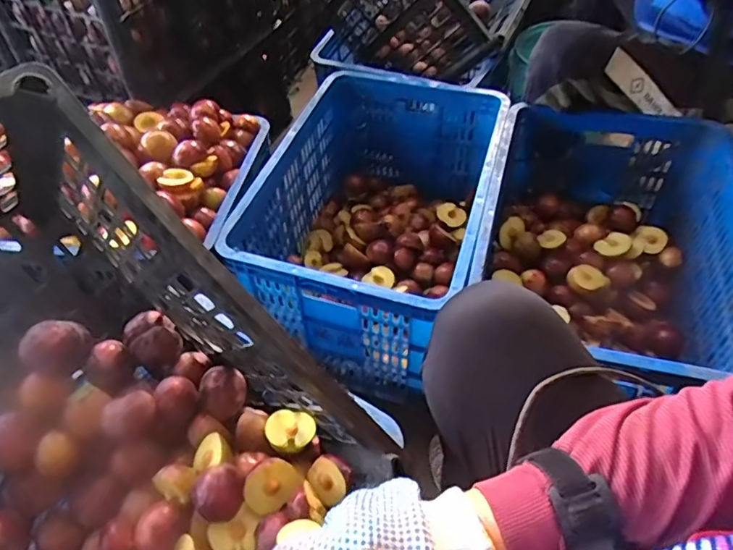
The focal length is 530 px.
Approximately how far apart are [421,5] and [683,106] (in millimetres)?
533

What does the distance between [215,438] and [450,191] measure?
0.858 meters

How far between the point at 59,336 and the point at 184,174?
1.062 ft

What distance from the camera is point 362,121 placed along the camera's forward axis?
3.777 ft

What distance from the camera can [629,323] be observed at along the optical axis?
92.4 centimetres

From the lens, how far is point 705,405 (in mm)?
331

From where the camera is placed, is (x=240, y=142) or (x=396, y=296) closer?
(x=396, y=296)

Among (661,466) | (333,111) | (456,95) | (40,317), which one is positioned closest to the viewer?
(661,466)

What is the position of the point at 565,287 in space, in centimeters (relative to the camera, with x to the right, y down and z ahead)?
(34.8, 2.2, 92.5)

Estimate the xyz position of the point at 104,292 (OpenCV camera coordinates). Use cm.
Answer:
(-31.4, 2.1, 63.4)

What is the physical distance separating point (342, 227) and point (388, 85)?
0.303m

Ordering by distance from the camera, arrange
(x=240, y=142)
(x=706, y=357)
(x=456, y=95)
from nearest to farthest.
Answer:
1. (x=706, y=357)
2. (x=240, y=142)
3. (x=456, y=95)

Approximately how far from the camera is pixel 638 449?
324mm

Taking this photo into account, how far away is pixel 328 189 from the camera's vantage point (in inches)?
45.66

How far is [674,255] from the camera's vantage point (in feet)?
3.167

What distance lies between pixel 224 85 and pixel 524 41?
2.378 feet

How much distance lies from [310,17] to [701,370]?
4.500 feet

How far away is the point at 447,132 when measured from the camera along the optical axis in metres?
1.099

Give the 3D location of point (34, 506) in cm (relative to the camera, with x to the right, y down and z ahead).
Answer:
(-34.1, 23.8, 54.3)

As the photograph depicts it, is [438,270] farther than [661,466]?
Yes

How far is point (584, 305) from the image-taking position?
0.929 meters

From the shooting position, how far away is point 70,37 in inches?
37.25

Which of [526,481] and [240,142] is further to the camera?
[240,142]
